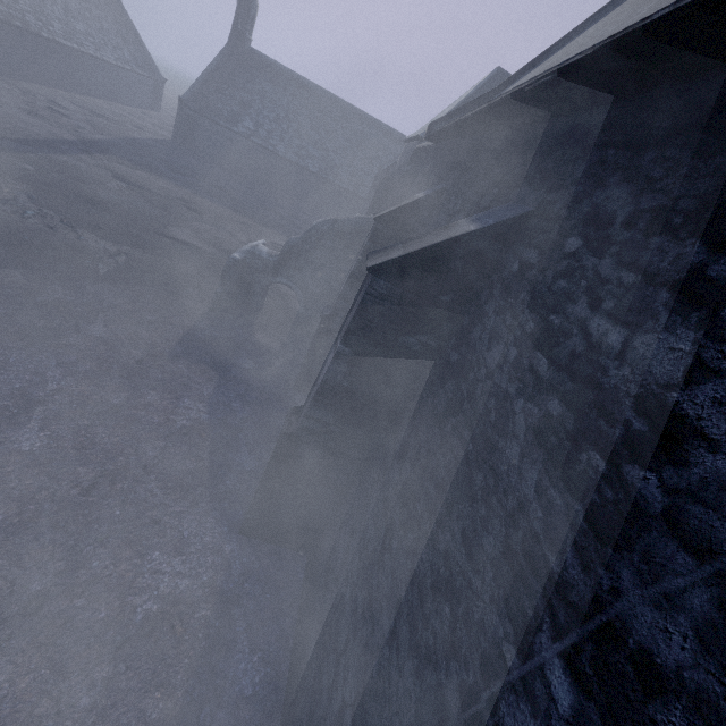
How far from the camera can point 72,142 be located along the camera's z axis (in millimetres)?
18281

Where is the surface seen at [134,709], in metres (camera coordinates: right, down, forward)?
(-2.43, 3.68, 3.86)

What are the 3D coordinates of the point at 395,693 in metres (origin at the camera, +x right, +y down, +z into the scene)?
(0.22, 2.29, 2.51)

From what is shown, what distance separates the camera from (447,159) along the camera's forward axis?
8203mm

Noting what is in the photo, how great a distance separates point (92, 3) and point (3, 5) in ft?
40.8

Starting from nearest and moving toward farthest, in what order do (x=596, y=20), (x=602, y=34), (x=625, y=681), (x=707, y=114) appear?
(x=625, y=681)
(x=707, y=114)
(x=602, y=34)
(x=596, y=20)

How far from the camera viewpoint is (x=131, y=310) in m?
9.37

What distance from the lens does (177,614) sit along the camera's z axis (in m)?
4.68

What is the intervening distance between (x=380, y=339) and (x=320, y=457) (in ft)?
6.54

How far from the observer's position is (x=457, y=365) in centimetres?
361

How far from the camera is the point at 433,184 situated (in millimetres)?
8547

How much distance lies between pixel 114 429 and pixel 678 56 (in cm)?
809

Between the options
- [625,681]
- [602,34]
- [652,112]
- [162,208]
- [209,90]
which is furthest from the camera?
[209,90]

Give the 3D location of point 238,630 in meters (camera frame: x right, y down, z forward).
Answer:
(-1.65, 3.56, 4.83)

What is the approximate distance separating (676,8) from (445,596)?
3457mm

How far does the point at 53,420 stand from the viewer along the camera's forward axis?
6.06m

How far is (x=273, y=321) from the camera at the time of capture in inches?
484

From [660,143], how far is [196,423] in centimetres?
770

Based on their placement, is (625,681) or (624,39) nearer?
(625,681)

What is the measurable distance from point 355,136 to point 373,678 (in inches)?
1518

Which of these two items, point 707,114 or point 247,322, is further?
point 247,322

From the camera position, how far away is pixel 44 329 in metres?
7.57

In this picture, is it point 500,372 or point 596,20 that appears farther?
point 596,20
